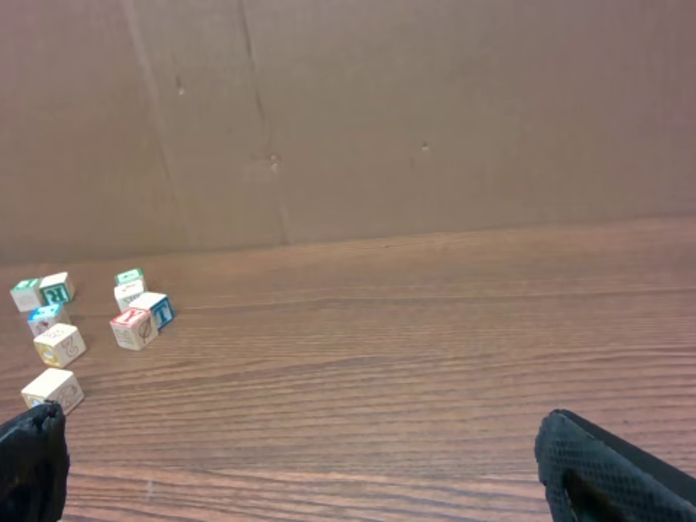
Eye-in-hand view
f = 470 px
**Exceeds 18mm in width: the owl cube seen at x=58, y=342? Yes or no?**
Yes

